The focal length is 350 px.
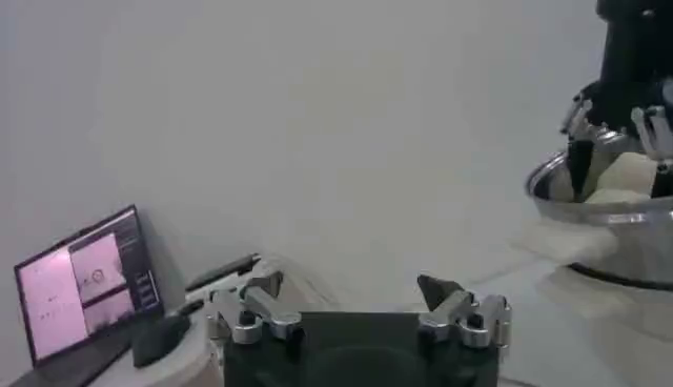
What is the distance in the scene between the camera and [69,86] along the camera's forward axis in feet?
2.534

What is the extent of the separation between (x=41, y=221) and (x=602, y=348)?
1.129 metres

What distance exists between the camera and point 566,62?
1.907 ft

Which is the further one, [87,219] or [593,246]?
[87,219]

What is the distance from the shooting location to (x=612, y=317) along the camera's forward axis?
295mm

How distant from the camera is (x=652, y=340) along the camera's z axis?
0.989 feet

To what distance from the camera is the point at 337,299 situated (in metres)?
0.755

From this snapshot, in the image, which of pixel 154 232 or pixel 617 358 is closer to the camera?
pixel 617 358

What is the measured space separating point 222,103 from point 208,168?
0.143m

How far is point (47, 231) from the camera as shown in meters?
0.856

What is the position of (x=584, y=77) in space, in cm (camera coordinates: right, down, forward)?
(42.2, -19.7, 58.0)

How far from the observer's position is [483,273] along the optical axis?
682 millimetres

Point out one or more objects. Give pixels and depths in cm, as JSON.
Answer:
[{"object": "laptop", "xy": [89, 282], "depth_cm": 79.3}]

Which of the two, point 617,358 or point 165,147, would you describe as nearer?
point 617,358

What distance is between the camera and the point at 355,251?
0.725 metres

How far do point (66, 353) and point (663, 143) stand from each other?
1.098 m

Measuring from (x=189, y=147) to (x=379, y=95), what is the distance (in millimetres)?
417

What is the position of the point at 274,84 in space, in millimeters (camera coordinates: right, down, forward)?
(-118, -217, 689)
